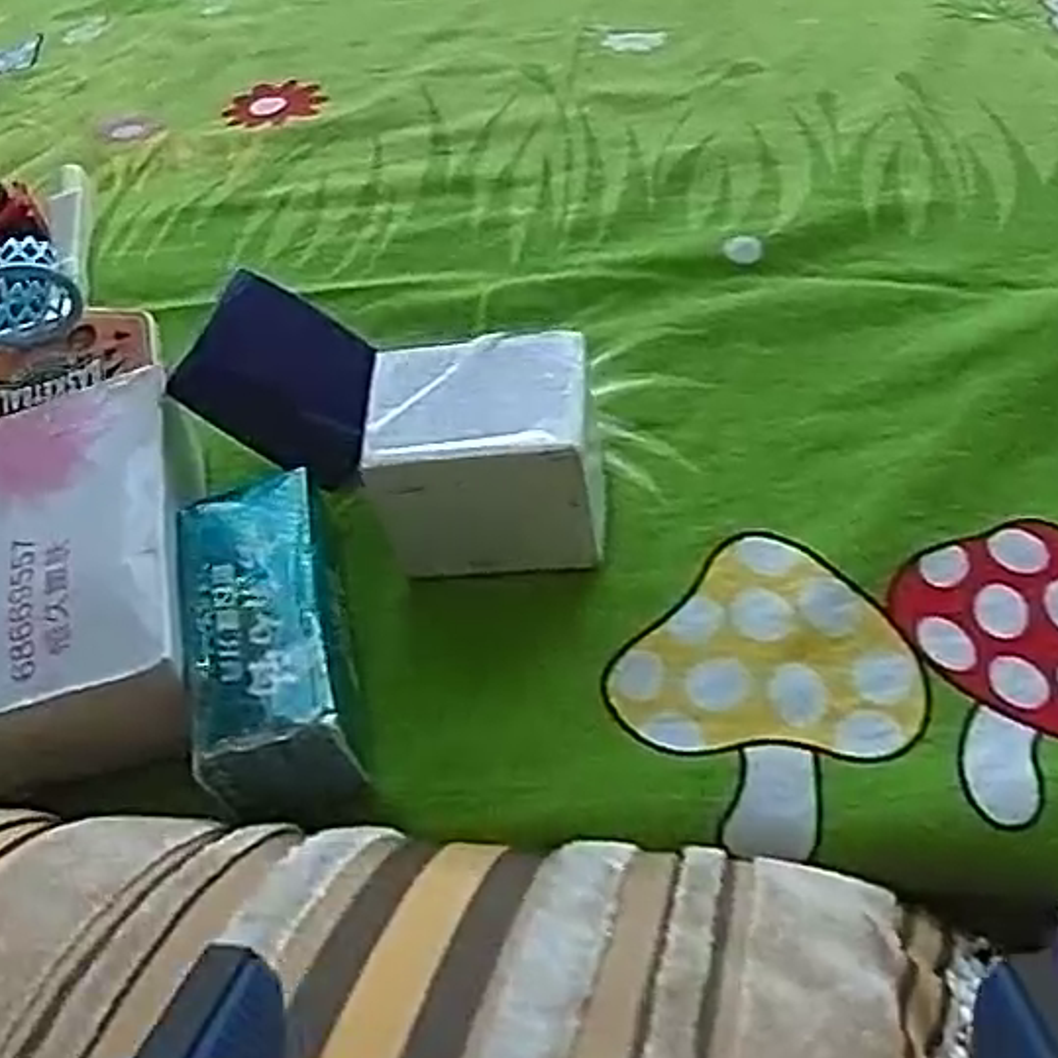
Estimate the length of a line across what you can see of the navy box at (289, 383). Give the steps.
Real size ≈ 3.6 cm
Edge pixels: (249, 448), (331, 316)
Size in the image = sqrt((331 - 249)^2 + (448 - 316)^2) = 155 px
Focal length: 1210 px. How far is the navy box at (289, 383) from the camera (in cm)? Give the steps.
Distance from the camera = focal length * real size / size in the image = 1210 * 3.6 / 155 = 28.1 cm
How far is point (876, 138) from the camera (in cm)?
33.6
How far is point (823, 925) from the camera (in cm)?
19.8
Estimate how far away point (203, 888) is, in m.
0.185
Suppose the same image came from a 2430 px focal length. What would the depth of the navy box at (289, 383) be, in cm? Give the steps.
Distance from the camera = focal length * real size / size in the image = 2430 * 3.6 / 155 = 56.4 cm
